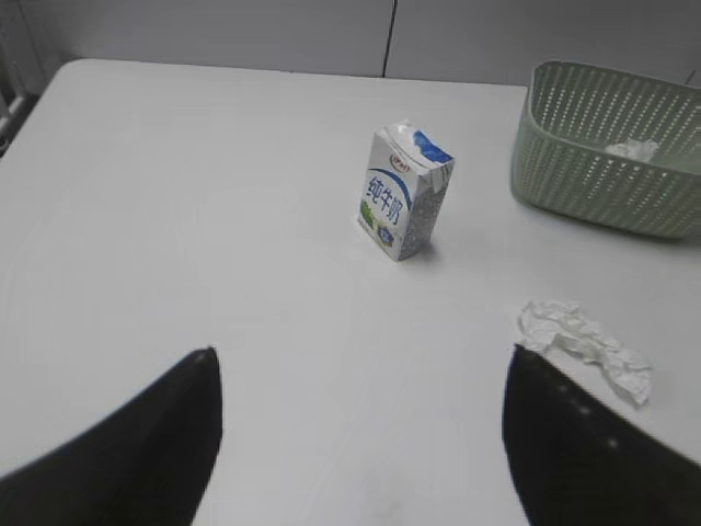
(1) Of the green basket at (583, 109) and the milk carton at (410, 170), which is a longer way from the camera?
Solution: The green basket
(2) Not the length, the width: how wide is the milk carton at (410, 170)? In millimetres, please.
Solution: 67 mm
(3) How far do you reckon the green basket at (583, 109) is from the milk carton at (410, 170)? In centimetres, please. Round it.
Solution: 30 cm
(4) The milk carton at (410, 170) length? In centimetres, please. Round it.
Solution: 11 cm
